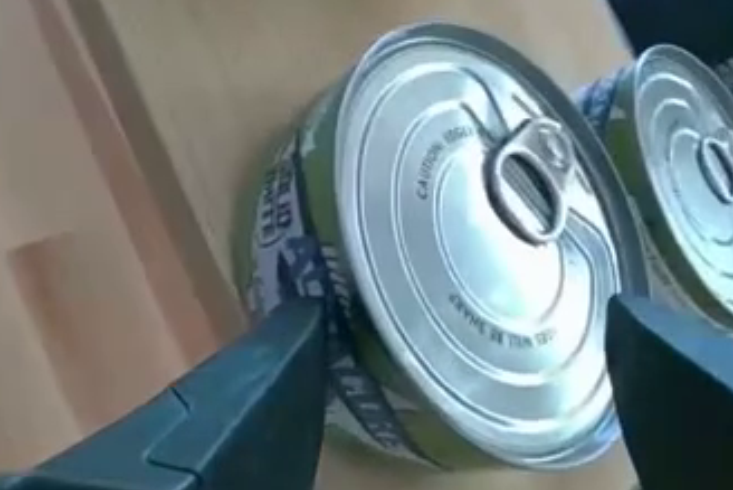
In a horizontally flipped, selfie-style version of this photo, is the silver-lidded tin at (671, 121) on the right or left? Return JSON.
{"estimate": "left"}

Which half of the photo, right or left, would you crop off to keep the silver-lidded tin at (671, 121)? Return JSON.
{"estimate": "left"}

